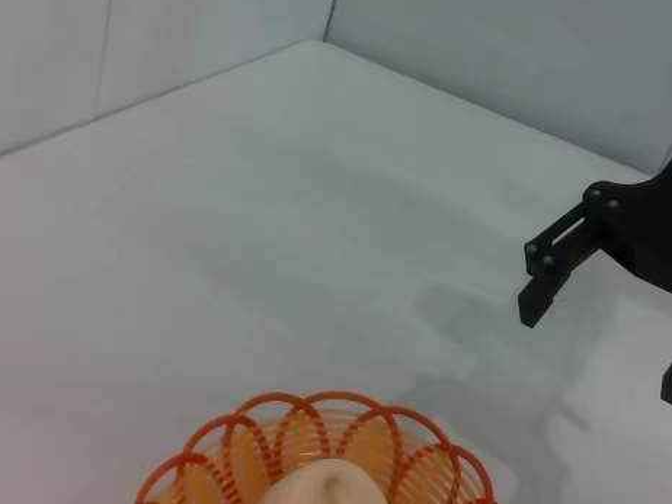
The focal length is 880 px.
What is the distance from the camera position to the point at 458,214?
723mm

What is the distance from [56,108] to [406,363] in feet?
1.020

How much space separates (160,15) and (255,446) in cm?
42.8

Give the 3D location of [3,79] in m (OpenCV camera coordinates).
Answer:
(-0.210, -0.110, 0.569)

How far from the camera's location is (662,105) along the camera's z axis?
35.85 inches

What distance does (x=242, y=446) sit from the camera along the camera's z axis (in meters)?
0.372

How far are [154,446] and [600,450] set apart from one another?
0.252m

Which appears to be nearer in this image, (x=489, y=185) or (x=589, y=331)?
(x=589, y=331)

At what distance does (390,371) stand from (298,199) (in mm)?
195

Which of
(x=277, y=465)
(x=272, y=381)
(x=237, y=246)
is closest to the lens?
(x=277, y=465)

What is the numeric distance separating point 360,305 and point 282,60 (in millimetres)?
427

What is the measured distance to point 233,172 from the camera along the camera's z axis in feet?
2.229

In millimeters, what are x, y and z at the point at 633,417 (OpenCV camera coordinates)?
(183, 102, 546)

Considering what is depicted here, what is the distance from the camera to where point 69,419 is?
0.424m

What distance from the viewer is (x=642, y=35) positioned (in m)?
0.892

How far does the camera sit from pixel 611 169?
912 mm

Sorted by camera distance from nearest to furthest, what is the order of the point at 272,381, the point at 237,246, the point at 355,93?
1. the point at 272,381
2. the point at 237,246
3. the point at 355,93

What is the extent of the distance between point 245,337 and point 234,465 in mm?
148

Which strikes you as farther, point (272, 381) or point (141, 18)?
point (141, 18)

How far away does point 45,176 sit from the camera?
1.968 ft

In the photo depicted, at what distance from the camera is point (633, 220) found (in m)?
0.410

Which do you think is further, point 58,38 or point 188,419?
point 58,38

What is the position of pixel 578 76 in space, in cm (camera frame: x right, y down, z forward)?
(25.7, -18.7, 93.4)
